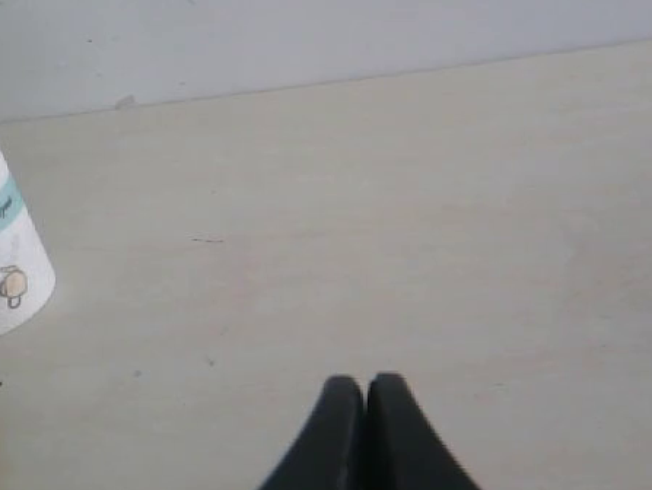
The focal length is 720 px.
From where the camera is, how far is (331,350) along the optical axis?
379 millimetres

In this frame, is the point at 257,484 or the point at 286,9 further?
the point at 286,9

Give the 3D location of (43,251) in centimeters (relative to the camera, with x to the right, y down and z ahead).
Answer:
(-17.3, 0.4, 45.5)

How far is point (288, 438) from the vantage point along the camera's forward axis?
0.34m

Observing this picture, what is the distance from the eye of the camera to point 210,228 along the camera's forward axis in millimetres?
494

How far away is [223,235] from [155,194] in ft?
0.29

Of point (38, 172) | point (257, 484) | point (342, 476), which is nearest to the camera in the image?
point (342, 476)

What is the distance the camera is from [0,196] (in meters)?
0.41

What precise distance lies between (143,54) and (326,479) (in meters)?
0.63

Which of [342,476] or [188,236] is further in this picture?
[188,236]

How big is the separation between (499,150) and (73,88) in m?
0.40

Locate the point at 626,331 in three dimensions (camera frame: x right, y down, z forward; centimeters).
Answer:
(15.2, 4.4, 35.6)

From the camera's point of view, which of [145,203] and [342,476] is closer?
[342,476]

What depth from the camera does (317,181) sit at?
0.53m

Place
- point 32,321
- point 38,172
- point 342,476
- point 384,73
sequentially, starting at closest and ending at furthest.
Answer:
point 342,476 → point 32,321 → point 38,172 → point 384,73

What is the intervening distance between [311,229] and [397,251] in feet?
0.21

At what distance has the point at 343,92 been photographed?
647 millimetres

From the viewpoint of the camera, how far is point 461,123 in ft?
1.86

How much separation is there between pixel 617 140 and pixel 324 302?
25.7 centimetres

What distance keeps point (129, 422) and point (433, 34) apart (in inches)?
17.31

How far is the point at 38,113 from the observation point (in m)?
0.69

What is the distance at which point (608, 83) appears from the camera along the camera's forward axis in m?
0.58

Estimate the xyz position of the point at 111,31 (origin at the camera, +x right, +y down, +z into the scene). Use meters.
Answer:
(-0.187, -0.188, 0.645)
